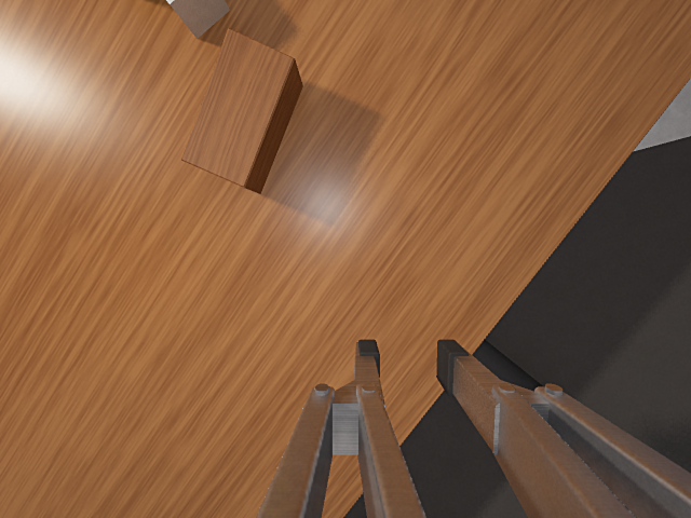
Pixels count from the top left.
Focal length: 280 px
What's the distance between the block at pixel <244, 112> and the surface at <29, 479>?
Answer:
They're about 0.410m apart.
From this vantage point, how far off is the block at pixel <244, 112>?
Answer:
Roughly 0.198m from the viewpoint.
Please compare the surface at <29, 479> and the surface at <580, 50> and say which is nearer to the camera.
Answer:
The surface at <580, 50> is closer.
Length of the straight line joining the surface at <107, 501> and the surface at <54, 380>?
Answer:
Roughly 0.133m in a straight line.
